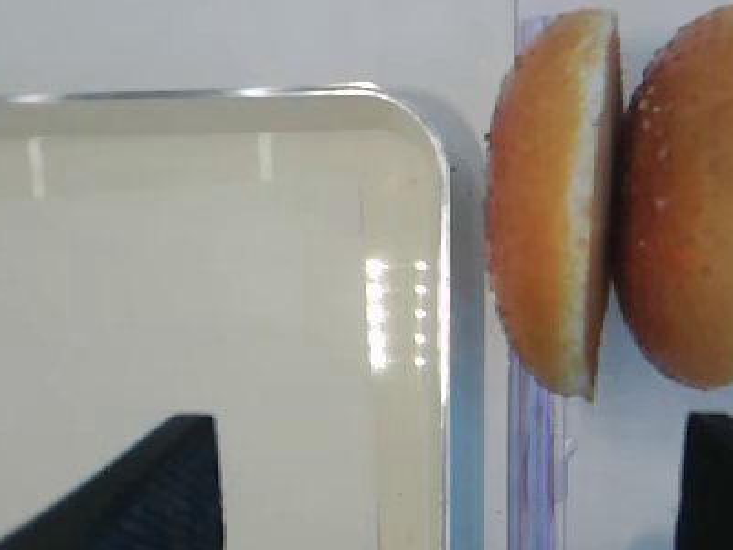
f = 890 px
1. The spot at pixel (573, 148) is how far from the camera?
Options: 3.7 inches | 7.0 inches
7.0 inches
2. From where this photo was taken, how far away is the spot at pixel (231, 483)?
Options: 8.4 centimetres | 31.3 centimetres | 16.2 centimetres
31.3 centimetres
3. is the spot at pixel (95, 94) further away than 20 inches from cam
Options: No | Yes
No
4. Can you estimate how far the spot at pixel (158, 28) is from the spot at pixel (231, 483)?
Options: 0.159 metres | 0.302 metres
0.159 metres
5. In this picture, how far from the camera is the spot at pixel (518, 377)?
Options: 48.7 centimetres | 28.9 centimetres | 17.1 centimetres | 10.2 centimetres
28.9 centimetres
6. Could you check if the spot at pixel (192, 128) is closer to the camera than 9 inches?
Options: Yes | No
No
